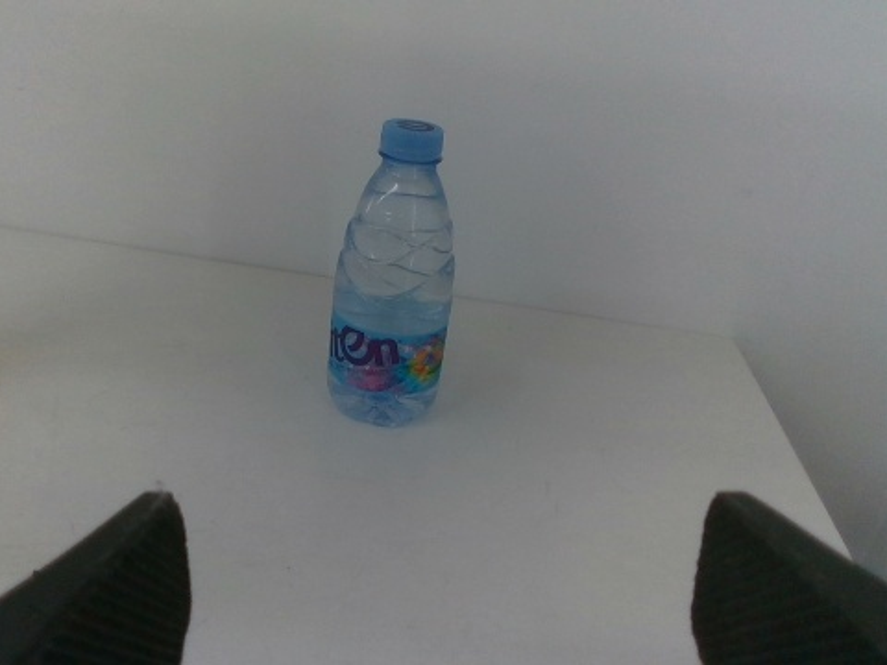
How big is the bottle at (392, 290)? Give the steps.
Actual size ≈ 16.6 cm
Endpoints: (378, 423), (412, 120)
Size in pixels = √((412 - 378)² + (423 - 120)²) = 305 px
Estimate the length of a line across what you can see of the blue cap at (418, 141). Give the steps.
Actual size ≈ 3.1 cm
Endpoints: (380, 136), (443, 145)
Size in pixels = √((443 - 380)² + (145 - 136)²) = 64 px
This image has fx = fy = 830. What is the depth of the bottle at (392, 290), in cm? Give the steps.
Depth = focal length × actual size / size in pixels = 830 × 16.6 / 305 = 45.2 cm
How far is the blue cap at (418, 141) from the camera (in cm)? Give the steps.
Depth = focal length × actual size / size in pixels = 830 × 3.1 / 64 = 40.2 cm
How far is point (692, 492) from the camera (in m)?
0.464
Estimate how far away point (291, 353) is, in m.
0.538
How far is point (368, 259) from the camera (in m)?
0.427
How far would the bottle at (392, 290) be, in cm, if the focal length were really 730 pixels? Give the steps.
Depth = focal length × actual size / size in pixels = 730 × 16.6 / 305 = 39.7 cm
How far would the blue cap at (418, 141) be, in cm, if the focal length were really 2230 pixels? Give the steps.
Depth = focal length × actual size / size in pixels = 2230 × 3.1 / 64 = 108.0 cm
